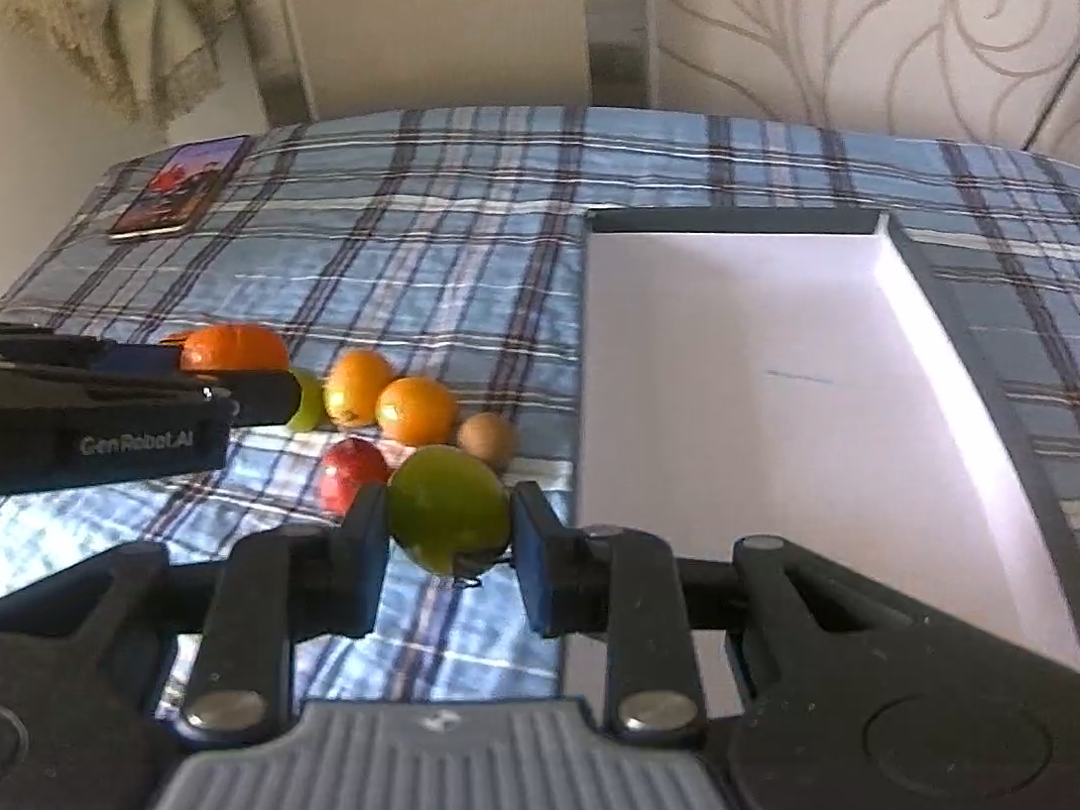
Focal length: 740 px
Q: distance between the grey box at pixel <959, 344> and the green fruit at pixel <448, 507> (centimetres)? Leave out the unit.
26.0
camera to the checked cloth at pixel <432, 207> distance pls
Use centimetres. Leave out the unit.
49.7
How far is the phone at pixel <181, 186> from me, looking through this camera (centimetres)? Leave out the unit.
58.7
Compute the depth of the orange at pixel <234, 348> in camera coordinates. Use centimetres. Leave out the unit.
24.7
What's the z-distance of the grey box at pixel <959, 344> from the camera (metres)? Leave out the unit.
0.265
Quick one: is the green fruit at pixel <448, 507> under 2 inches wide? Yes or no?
yes
